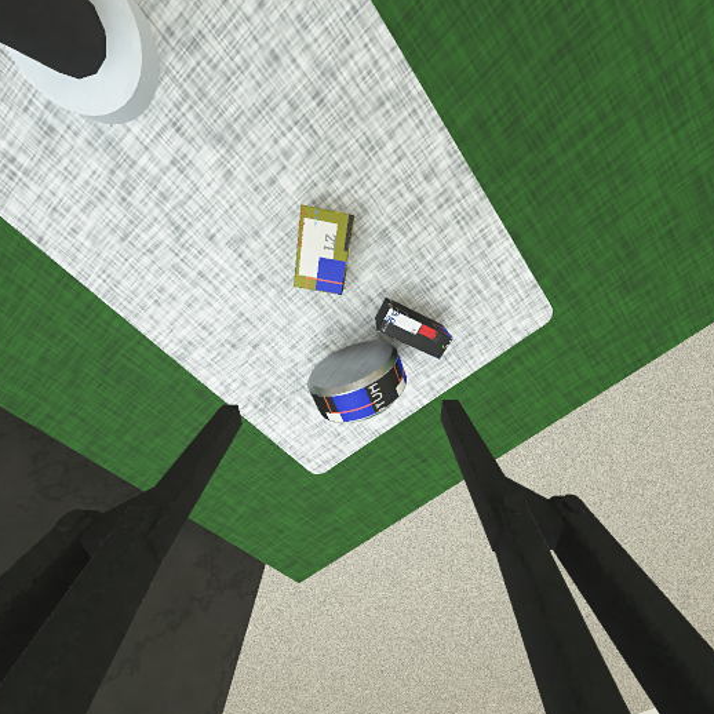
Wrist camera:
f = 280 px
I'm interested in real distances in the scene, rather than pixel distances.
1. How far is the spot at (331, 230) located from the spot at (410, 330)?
10.3 centimetres
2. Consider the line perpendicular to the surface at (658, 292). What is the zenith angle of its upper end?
0°
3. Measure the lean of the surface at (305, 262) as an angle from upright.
90°
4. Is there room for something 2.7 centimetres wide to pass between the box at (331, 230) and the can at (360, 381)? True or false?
True
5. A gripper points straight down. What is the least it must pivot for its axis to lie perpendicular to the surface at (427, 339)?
0°
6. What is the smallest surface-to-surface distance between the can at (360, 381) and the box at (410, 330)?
0.8 centimetres
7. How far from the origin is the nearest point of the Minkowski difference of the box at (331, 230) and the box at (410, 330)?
4.0 centimetres
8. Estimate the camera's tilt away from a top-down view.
25°
